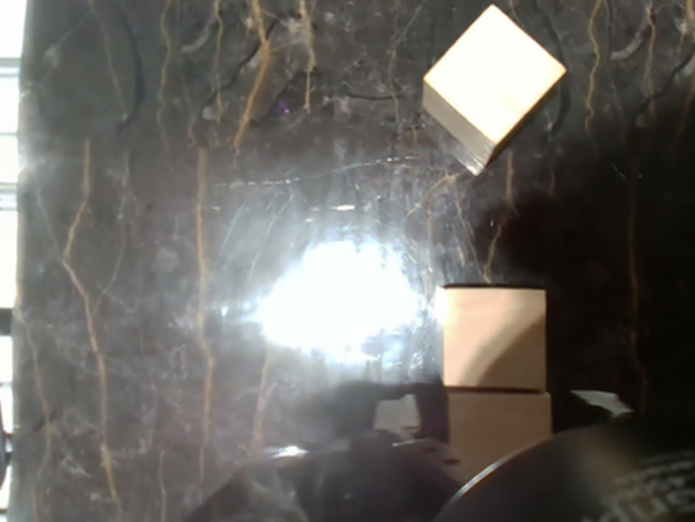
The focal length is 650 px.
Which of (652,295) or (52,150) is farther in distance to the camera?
(52,150)

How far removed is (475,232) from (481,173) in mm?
20

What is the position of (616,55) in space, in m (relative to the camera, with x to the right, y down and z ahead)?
(0.090, -0.069, 0.217)

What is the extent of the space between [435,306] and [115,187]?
119mm

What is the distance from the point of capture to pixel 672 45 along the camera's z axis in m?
0.21

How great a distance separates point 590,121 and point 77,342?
0.631 ft

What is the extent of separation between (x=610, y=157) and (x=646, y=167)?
12mm

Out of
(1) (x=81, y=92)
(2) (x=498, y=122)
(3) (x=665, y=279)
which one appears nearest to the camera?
(2) (x=498, y=122)

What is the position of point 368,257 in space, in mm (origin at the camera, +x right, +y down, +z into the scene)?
(7, -1, 225)

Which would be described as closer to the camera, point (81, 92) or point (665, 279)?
point (665, 279)

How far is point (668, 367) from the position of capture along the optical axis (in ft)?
0.70

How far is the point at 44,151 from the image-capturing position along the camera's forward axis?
0.24 meters

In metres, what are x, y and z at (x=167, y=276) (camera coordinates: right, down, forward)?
(-0.063, 0.005, 0.232)

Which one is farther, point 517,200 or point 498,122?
point 517,200

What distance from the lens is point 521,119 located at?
0.632ft

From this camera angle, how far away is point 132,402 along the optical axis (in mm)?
233

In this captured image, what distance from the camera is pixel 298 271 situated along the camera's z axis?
0.23 metres

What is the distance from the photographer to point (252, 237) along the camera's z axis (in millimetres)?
229

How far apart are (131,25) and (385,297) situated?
5.13 inches

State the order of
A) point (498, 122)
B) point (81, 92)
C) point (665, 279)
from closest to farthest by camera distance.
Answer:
point (498, 122) < point (665, 279) < point (81, 92)

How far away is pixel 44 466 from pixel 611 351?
20.0cm

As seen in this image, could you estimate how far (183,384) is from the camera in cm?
23.1

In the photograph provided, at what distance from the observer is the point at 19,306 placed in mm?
238
